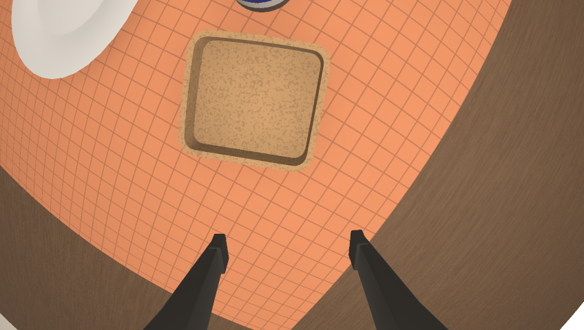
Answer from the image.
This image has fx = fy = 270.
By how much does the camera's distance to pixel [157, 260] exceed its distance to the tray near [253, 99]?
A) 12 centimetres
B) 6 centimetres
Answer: B
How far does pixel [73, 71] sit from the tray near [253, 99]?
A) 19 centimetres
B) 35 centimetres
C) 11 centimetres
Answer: A
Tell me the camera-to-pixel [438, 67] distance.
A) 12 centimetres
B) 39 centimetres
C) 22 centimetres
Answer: C
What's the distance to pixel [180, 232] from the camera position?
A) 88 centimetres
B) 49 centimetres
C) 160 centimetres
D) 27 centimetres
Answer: D
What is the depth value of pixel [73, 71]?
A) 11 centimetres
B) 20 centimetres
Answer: B
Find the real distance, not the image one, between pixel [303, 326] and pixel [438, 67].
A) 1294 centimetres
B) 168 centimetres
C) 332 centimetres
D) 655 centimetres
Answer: B
